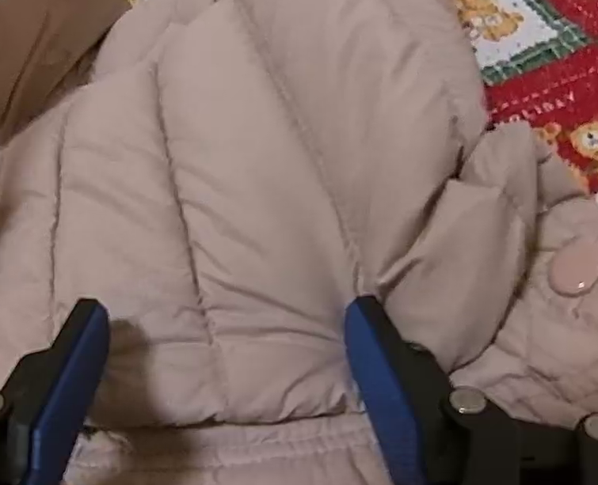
Find the jacket. Give the pixel, then the depth in cm. If something is missing from the image, reply 'N/A'.

(238, 153), 13.6 cm

how far away is the spot at (128, 123) from the camera in this shot
Answer in cm. Tell me briefly.

About 15.4 cm from the camera.

